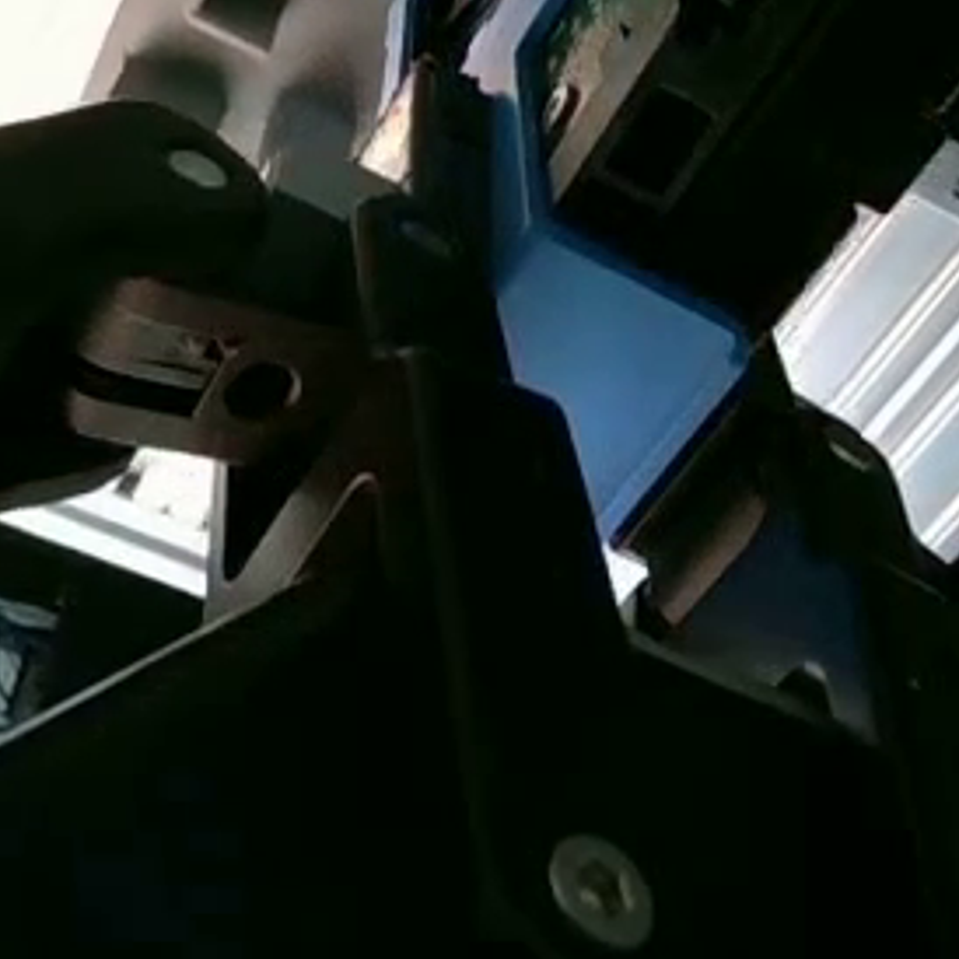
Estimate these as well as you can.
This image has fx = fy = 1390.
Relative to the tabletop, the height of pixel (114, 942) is forty-two centimetres.
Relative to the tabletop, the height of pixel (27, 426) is thirty-seven centimetres.
